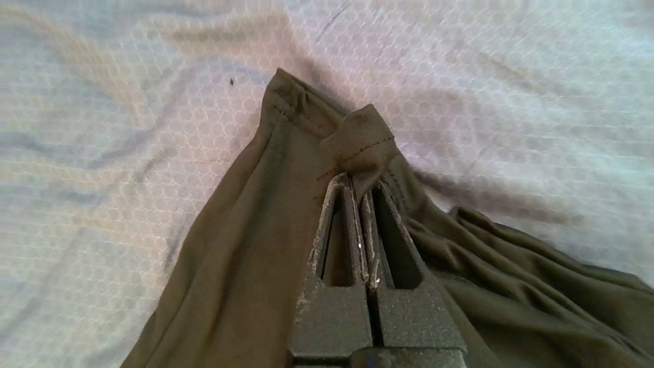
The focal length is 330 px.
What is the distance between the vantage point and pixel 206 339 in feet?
0.52

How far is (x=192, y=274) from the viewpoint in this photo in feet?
0.54

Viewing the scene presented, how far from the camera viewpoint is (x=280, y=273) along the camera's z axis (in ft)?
0.53

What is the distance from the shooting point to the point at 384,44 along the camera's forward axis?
0.582 feet

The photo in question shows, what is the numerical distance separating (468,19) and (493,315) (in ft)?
0.49

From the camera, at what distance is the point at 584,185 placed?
159mm

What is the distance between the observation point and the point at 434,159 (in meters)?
0.17

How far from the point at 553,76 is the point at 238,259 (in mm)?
186

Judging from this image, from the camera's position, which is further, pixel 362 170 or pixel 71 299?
pixel 71 299

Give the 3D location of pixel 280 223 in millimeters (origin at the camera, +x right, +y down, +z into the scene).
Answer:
(-24, 19, 165)

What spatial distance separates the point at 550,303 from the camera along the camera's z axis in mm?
145

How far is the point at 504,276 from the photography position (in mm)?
149

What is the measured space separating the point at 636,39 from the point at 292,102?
181mm

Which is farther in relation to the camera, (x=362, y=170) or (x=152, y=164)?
(x=152, y=164)

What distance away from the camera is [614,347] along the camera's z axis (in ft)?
0.45

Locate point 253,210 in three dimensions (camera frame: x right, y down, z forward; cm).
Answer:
(-3.7, 1.3, 16.4)

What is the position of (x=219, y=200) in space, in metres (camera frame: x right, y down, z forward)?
(-0.056, 0.008, 0.169)

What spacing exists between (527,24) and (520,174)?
0.08m

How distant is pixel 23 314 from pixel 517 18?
1.068 feet
